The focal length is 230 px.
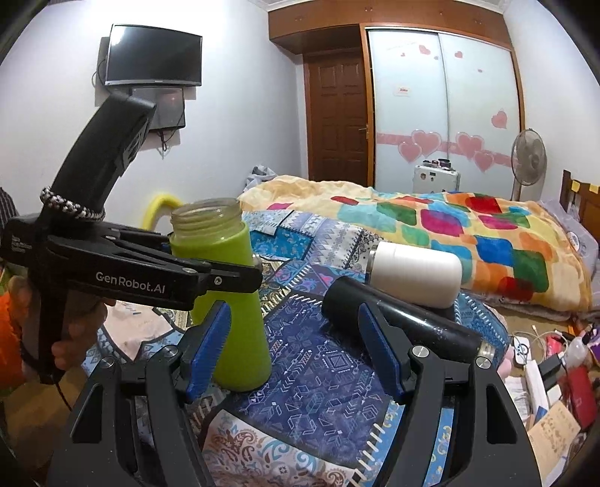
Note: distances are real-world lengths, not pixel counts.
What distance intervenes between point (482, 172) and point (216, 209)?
2259 millimetres

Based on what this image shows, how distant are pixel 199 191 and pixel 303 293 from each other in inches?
57.00

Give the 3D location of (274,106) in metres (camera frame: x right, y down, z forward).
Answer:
(-0.200, -1.527, 2.155)

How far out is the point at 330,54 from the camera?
210.3 centimetres

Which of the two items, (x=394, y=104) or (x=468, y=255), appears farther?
(x=394, y=104)

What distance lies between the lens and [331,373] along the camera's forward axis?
0.716 feet

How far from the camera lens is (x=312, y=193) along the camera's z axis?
0.954m

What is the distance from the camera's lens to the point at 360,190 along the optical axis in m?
1.108

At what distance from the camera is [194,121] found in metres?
1.345

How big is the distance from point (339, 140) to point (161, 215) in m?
2.210

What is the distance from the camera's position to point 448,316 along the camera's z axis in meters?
0.265

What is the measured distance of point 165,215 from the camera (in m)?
1.309

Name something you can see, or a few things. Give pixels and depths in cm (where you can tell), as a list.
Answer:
- patterned blue cloth (322, 375): 21.6 cm
- cup (228, 299)

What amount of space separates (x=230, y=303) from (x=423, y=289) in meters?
0.244

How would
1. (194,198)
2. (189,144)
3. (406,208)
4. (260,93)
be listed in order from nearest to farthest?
1. (406,208)
2. (189,144)
3. (194,198)
4. (260,93)

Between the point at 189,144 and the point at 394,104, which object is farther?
the point at 394,104

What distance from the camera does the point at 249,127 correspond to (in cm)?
188.3

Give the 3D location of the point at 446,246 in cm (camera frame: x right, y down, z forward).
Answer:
(44.4, -0.7, 56.6)
